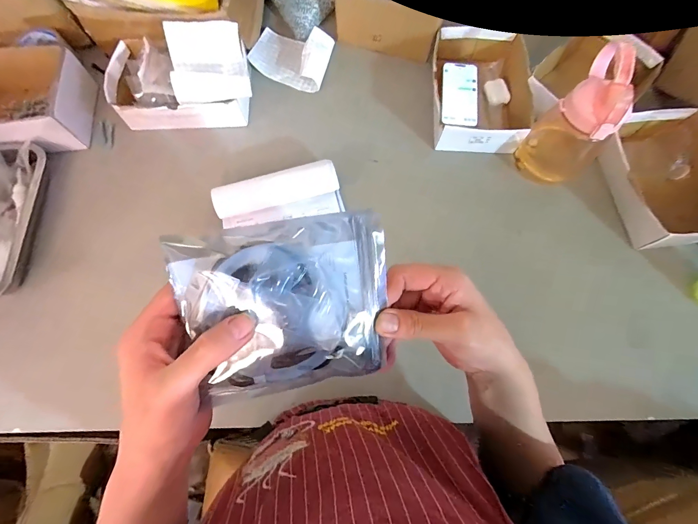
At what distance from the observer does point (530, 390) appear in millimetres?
293

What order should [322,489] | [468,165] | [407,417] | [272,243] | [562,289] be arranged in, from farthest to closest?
1. [468,165]
2. [562,289]
3. [407,417]
4. [322,489]
5. [272,243]

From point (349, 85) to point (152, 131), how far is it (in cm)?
40.0

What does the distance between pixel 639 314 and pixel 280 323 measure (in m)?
0.67

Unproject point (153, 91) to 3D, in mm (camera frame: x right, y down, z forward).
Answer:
(-355, -309, 600)

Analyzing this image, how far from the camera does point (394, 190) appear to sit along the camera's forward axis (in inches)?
27.22

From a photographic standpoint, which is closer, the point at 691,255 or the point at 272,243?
the point at 272,243

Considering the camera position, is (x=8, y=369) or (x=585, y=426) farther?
(x=585, y=426)

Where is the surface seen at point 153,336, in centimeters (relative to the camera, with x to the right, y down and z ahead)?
(-12.8, 4.9, 21.6)

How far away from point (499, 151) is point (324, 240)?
1.809 feet

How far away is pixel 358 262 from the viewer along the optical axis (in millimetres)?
243

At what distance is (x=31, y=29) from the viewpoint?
0.65 m

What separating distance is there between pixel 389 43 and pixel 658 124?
1.760ft

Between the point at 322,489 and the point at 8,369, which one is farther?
the point at 8,369

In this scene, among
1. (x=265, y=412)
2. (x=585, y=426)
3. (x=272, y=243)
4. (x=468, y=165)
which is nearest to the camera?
(x=272, y=243)

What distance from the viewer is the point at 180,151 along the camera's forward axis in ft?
2.11

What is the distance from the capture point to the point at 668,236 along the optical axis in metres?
0.53

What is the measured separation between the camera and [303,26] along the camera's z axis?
2.378 ft

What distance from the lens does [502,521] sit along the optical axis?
8.23 inches

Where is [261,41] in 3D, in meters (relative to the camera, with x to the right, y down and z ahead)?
(-0.187, -0.474, 0.711)

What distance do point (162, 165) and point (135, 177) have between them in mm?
58

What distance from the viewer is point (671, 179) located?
1.884 feet

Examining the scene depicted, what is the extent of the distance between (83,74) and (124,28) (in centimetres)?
12.0
